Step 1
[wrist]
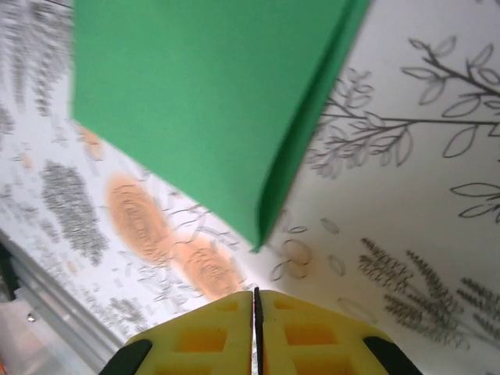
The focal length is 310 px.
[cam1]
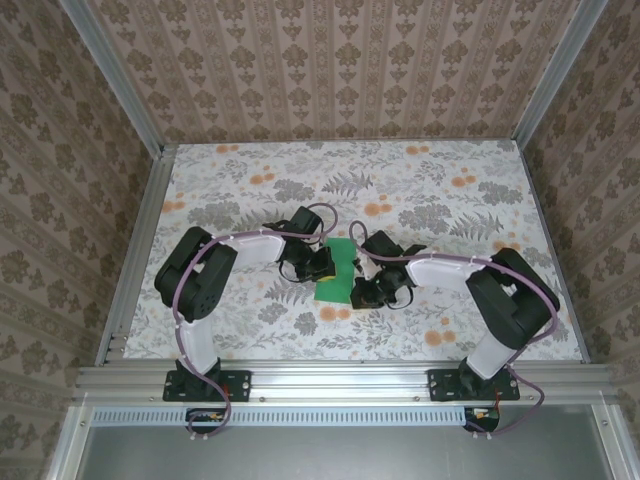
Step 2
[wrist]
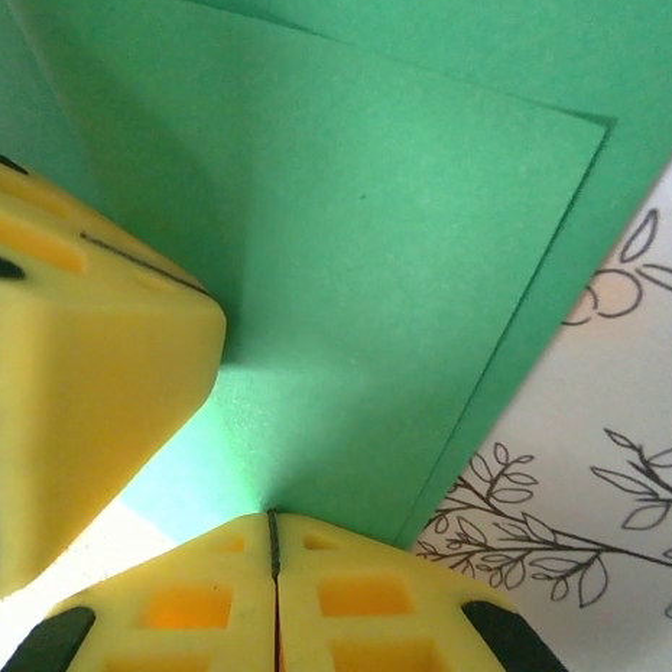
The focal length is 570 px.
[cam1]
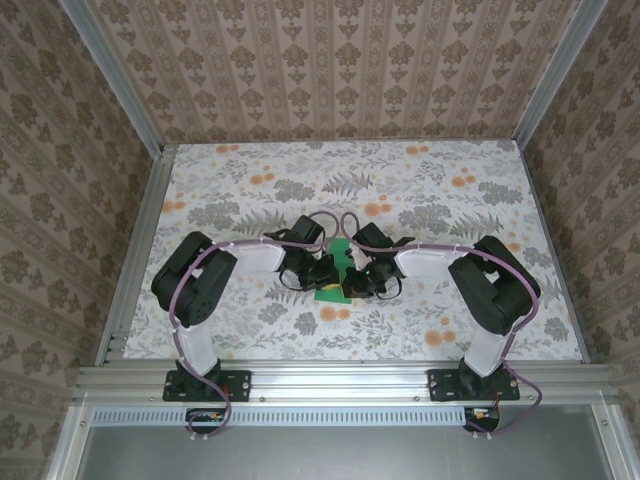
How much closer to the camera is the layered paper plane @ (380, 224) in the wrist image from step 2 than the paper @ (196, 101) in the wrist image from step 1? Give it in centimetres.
2.3

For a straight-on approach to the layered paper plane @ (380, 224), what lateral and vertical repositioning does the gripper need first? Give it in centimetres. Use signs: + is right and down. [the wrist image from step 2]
(1.2, -5.4)

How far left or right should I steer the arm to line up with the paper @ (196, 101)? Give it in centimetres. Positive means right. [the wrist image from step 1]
-1.7

